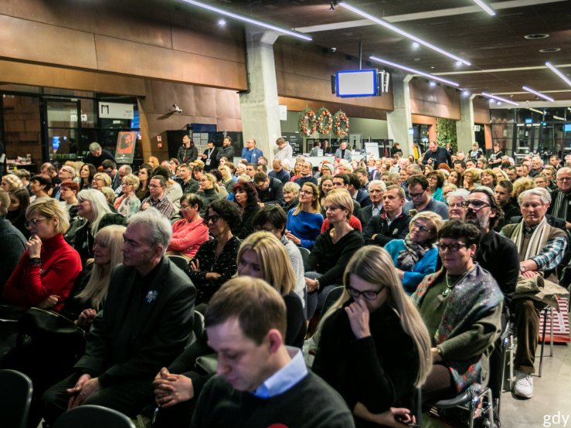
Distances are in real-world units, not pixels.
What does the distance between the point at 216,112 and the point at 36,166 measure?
16.3 feet

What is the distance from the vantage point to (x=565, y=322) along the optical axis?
4.63 metres

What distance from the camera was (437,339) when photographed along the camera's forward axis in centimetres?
269

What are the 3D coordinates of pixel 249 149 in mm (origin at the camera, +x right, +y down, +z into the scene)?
(-804, -1430, 11721)

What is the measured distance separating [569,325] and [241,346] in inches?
179

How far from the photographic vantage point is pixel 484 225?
143 inches

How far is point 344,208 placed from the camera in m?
4.21

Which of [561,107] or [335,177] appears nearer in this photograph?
[335,177]

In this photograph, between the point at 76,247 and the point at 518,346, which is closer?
the point at 518,346

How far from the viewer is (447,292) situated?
2.75 m

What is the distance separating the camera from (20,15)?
25.2ft

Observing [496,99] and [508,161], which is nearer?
[508,161]

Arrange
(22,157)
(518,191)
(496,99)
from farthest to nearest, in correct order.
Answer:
(496,99) > (22,157) > (518,191)

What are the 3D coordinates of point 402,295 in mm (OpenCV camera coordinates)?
(464, 324, 2112)

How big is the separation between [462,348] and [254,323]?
5.02 feet

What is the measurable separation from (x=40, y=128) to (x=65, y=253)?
8736mm

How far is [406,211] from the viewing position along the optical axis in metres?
5.55

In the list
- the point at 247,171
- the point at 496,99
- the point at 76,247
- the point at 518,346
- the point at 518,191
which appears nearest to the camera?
the point at 518,346

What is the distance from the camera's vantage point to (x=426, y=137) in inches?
1029

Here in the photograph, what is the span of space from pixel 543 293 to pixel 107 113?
11.1 meters

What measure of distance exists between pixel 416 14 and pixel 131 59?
5341 mm

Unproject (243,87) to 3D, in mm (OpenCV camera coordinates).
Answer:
(-967, -2927, 12245)

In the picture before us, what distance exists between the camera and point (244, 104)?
12584mm
